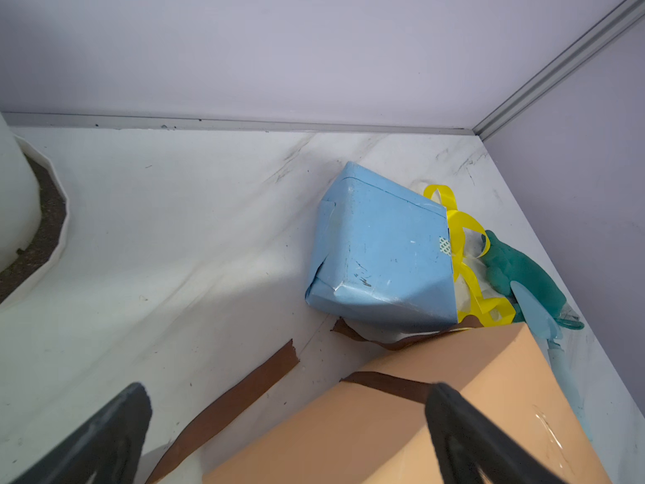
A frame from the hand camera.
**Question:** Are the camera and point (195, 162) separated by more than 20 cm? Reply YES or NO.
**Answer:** YES

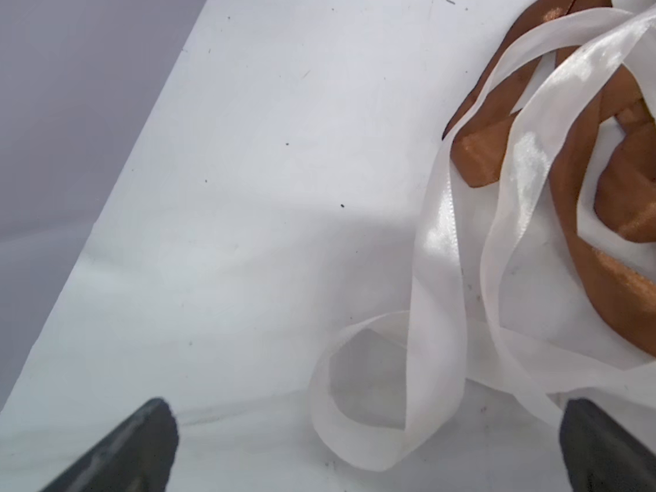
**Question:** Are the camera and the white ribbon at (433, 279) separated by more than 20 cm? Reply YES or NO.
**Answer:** NO

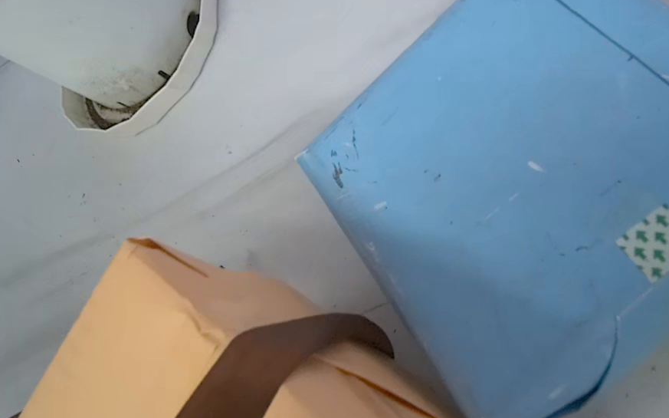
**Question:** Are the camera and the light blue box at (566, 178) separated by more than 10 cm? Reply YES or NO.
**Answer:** YES

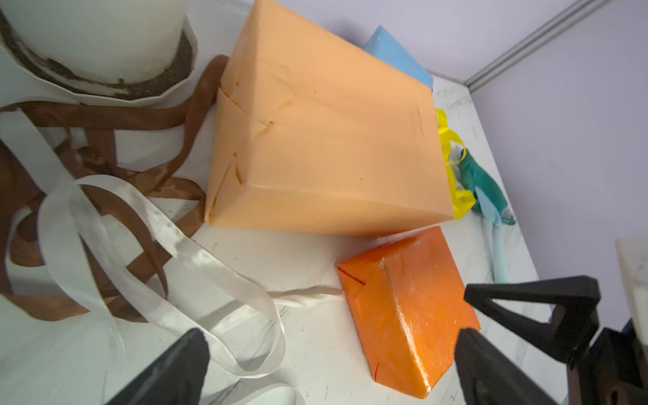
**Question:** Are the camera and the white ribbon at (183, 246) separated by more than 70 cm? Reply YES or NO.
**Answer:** NO

